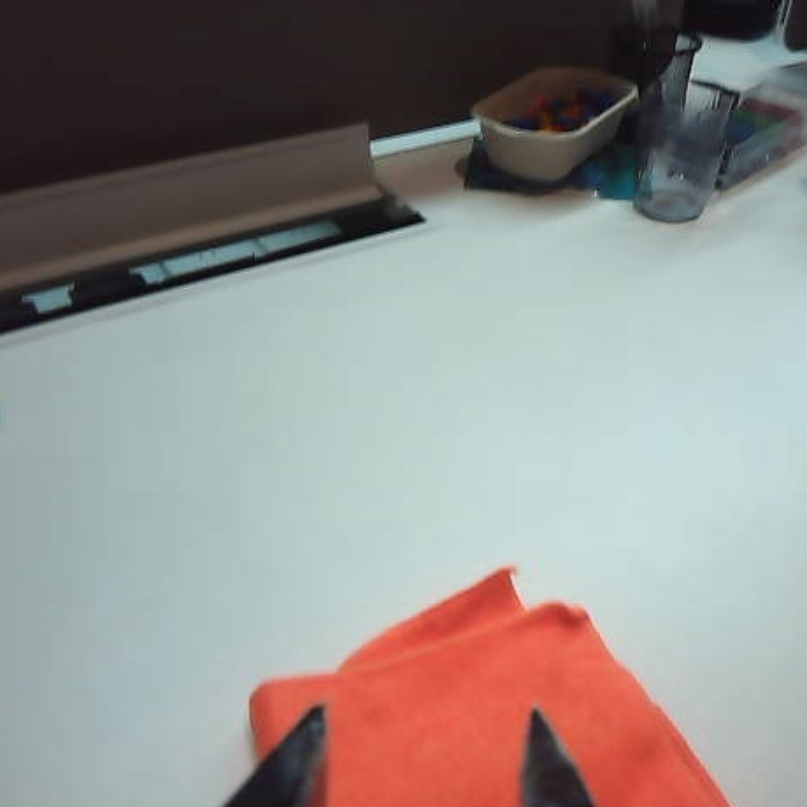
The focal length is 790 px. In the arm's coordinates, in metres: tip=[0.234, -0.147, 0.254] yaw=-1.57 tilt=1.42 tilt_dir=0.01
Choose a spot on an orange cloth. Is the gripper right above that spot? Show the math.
Orange cloth: pixel (490, 746)
Spot straight below the gripper: below the picture
Offset right in the picture ≈ 0.000 m
Offset up in the picture ≈ 0.123 m
Picture right, in the arm's axes = (cos(yaw), sin(yaw)) = (cos(-1.57), sin(-1.57)) = (0.001, -1.000)
Picture up, in the arm's axes = (-sin(yaw), cos(yaw)) = (1.000, 0.001)
Move = offset right × picture right + offset up × picture up = 0.000 × (0.001, -1.000) + 0.123 × (1.000, 0.001) = (0.123, 0.000) m
Goal = tip + move = (0.234, -0.147) + (0.123, 0.000) = (0.357, -0.147) m
Length of the move = √(0.123² + 0.000²) = 0.123 m
Lined up (within 0.02 m)? 0.123 ≥ 0.02, so no
